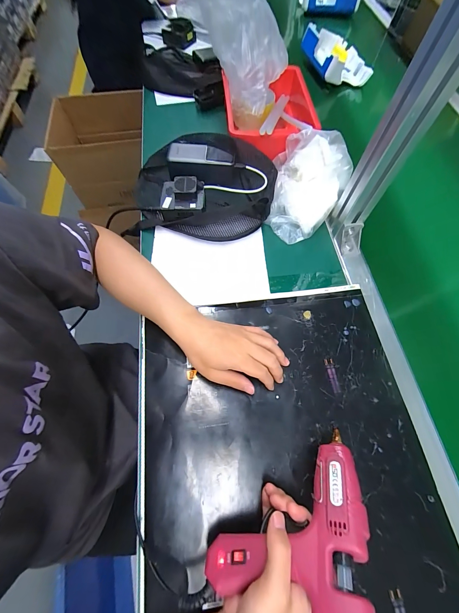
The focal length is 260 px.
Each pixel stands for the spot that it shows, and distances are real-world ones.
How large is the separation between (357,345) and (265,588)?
301 mm

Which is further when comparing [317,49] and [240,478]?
[317,49]

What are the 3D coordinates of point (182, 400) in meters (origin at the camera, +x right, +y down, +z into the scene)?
(-0.065, 0.130, 0.362)

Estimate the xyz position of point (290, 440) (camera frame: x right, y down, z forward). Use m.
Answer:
(0.080, 0.176, 0.344)

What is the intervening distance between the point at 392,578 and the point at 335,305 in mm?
331

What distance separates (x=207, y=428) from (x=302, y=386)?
5.64 inches

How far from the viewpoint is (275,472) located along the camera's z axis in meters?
0.33

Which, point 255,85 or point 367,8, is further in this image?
point 367,8

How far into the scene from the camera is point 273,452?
33.8 cm

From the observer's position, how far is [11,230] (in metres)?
0.26

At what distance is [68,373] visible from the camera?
327mm

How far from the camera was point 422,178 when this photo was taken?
765mm

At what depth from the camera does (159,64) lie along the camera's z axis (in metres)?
0.71

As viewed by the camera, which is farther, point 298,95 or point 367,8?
point 367,8

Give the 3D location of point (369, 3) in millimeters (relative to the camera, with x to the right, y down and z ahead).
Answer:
(477, -1035, 894)

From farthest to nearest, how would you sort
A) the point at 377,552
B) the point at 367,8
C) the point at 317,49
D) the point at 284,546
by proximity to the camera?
the point at 367,8 > the point at 317,49 > the point at 377,552 > the point at 284,546

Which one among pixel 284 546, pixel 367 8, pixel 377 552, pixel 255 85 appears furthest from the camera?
pixel 367 8

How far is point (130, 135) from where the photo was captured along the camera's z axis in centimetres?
95.1

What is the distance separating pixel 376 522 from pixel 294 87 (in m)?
0.83

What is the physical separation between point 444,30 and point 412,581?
0.56m

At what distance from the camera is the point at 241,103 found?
1.756 ft

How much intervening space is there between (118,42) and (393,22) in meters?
0.85

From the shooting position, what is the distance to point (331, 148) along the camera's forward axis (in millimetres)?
464
